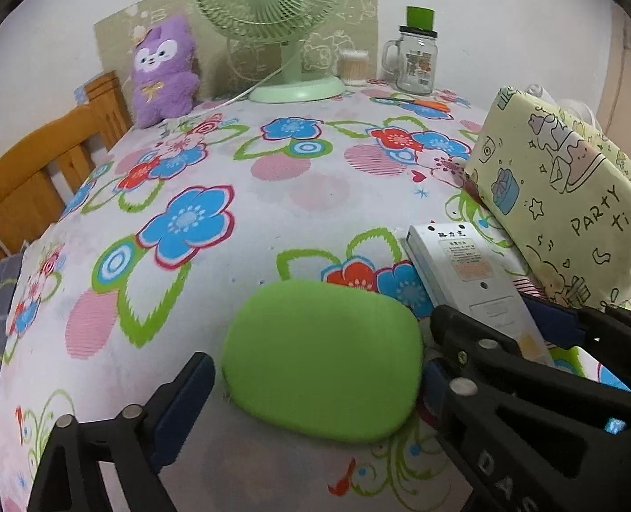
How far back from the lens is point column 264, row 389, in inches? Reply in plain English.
Relative to the camera, point column 264, row 389 sits at a depth of 3.9 inches.
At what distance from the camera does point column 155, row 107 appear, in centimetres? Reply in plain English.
The range from the camera to point column 155, row 107 is 37.5 centimetres.
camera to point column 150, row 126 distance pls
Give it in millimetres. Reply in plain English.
The estimated depth of point column 150, row 126 from the camera is 405 millimetres.
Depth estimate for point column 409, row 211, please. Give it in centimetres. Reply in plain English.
Seen from the camera, point column 409, row 211 lies at a depth of 18.8 centimetres.
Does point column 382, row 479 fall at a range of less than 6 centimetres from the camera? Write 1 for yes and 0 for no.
0
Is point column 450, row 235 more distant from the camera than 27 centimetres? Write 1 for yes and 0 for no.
0
